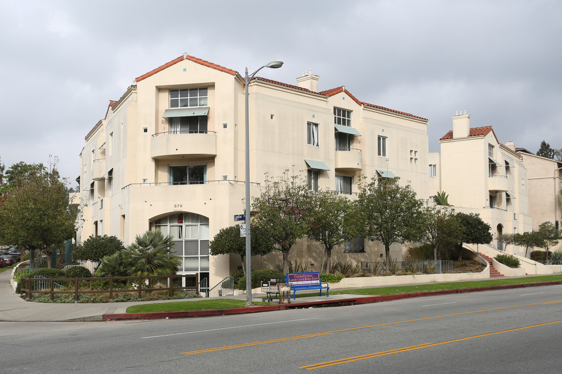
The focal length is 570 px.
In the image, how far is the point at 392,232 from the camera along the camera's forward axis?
1367 inches

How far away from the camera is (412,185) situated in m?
43.9

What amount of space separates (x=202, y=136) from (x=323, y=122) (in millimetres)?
9116

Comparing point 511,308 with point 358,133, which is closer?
point 511,308

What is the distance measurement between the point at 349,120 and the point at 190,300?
21909 millimetres

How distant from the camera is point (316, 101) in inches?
1500

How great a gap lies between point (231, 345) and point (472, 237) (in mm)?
34957

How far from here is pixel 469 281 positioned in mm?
34149

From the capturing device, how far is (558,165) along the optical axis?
70.4m

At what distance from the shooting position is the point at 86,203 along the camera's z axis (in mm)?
48363

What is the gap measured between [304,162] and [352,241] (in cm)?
675

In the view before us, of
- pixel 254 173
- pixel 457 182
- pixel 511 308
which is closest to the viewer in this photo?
pixel 511 308

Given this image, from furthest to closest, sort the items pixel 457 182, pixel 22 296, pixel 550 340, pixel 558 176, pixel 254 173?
pixel 558 176 → pixel 457 182 → pixel 254 173 → pixel 22 296 → pixel 550 340

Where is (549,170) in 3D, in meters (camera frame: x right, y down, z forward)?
(32.62, -1.95, 69.47)

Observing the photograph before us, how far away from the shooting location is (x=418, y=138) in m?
44.9

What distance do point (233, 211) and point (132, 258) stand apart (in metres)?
6.84

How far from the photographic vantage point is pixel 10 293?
28519 mm

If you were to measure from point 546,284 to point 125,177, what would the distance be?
2556 cm

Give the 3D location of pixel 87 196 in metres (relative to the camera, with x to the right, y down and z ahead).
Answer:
(-16.95, 0.85, 49.83)

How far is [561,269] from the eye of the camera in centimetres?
4643

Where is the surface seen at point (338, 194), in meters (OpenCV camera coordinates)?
(3.72, 0.48, 37.22)

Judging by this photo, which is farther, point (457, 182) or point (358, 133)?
point (457, 182)
